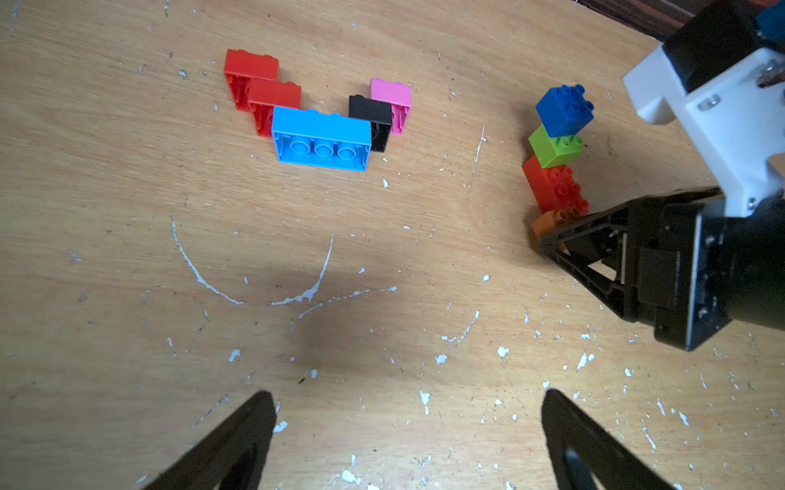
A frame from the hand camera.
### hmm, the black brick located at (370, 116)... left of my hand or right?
left

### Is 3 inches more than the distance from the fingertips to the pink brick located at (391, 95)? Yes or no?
no

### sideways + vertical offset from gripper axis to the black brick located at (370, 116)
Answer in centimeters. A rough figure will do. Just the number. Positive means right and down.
[-2, -8]

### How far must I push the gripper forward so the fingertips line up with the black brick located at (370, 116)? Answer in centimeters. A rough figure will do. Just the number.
15

